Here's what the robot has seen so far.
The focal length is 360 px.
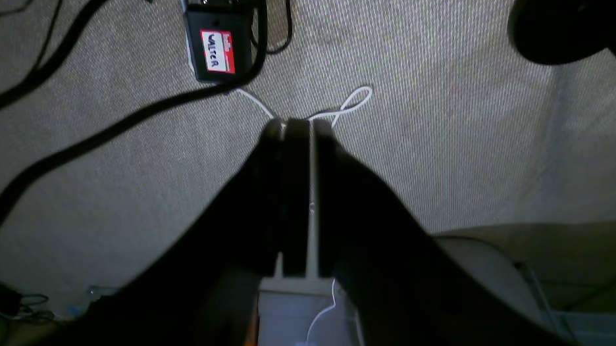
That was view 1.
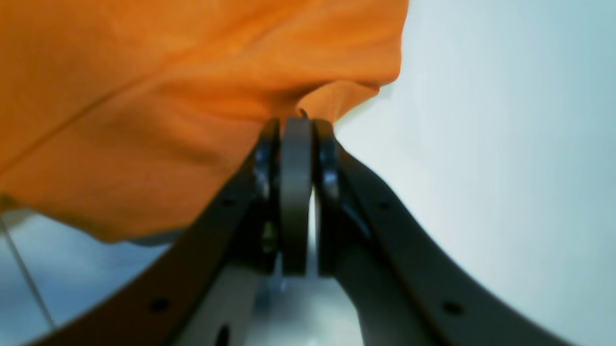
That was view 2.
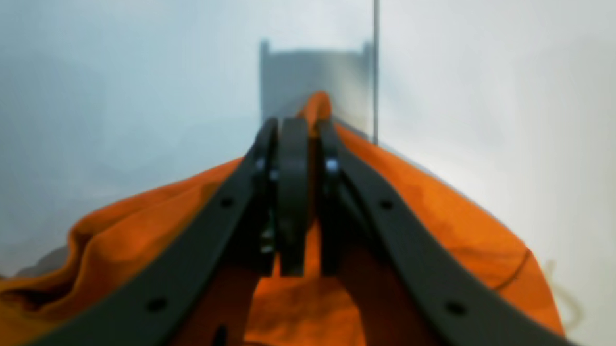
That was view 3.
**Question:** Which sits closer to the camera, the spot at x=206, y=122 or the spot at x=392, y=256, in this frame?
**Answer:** the spot at x=392, y=256

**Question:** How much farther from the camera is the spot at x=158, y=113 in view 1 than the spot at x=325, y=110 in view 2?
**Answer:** 26.6 in

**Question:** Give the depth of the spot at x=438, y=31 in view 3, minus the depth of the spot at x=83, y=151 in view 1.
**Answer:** -31.0 in

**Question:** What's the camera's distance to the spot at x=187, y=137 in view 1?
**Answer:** ~33.6 in

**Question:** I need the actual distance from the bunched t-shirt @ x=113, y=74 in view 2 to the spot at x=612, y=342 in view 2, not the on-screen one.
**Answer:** ~9.7 in

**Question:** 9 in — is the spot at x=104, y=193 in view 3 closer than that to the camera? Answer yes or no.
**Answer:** yes

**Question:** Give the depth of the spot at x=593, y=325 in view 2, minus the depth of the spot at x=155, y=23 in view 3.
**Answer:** 2.3 in

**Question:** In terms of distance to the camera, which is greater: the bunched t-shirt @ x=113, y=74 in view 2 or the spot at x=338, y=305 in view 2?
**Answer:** the spot at x=338, y=305 in view 2

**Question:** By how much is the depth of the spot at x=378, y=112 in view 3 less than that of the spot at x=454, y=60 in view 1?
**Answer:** 22.9 in

